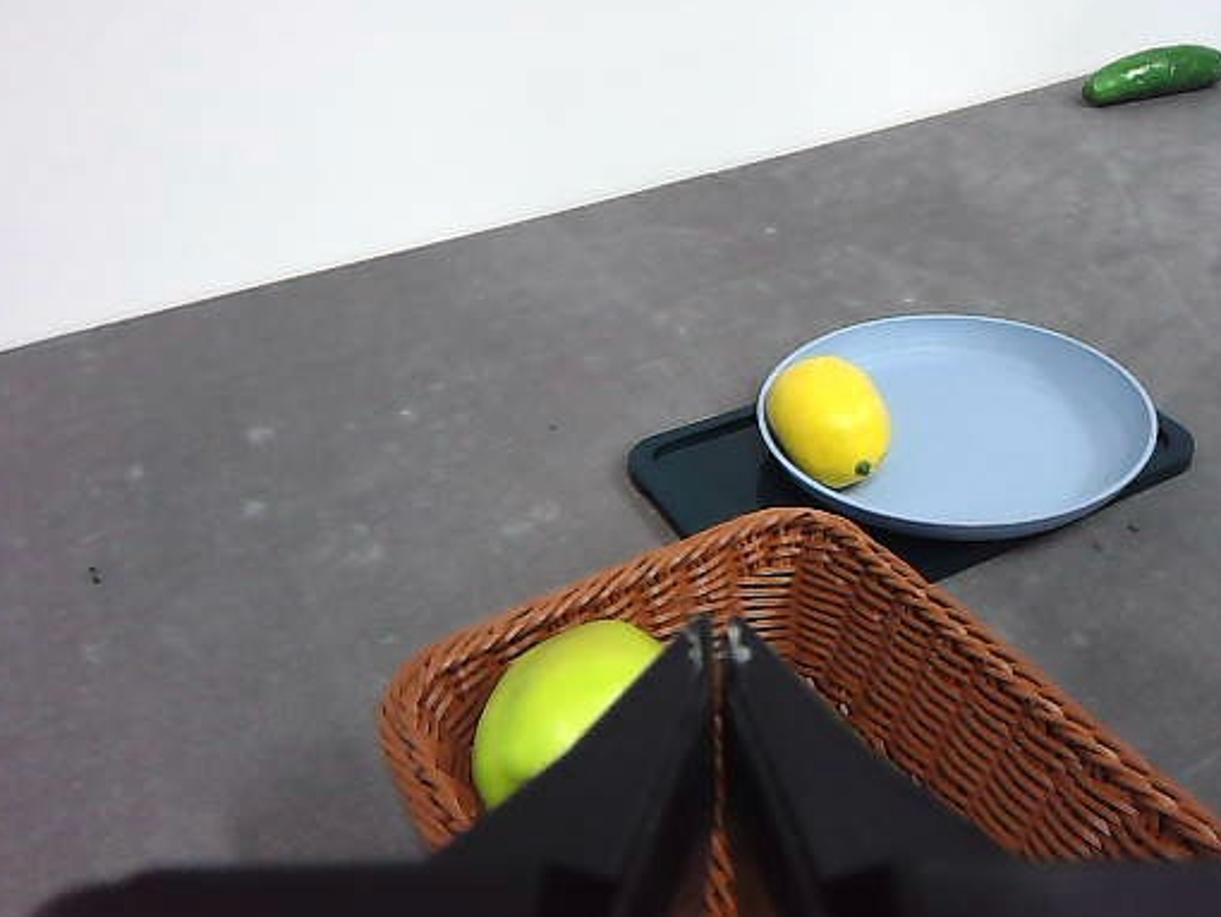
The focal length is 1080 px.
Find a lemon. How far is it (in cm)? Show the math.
Pixel: (824, 408)
Edge pixels: (799, 363), (863, 478)
Apparent size = √((863 - 799)² + (478 - 363)²) = 132 px
Physical size ≈ 7.0 cm
Depth = focal length · physical size / apparent size = 1080 · 7.0 / 132 = 57.3 cm
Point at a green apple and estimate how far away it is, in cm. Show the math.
Pixel: (573, 673)
Edge pixels: (472, 773), (624, 621)
Apparent size = √((624 - 472)² + (773 - 621)²) = 215 px
Physical size ≈ 6.9 cm
Depth = focal length · physical size / apparent size = 1080 · 6.9 / 215 = 34.7 cm
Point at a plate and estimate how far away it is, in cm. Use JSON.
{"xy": [1021, 427], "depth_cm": 59.3}
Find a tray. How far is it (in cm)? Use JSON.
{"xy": [707, 470], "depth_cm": 57.2}
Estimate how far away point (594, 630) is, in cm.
36.7
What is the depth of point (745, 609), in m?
0.443
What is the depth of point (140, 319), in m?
0.731
